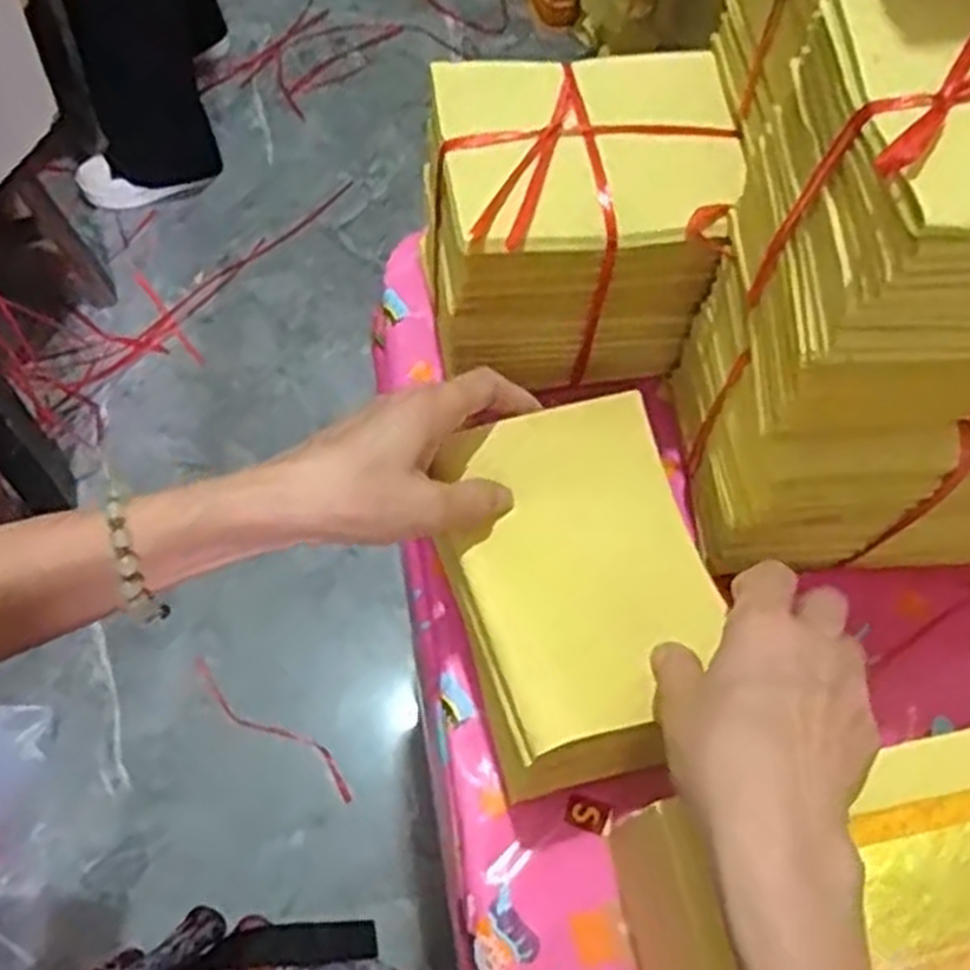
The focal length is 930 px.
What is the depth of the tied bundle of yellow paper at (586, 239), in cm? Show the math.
Edges: (584, 59), (584, 382)
Physical size ≈ 17.8 cm
Size in pixels = 382 - 59 = 323 px
Depth = focal length * physical size / size in pixels = 930 * 17.8 / 323 = 51.3 cm
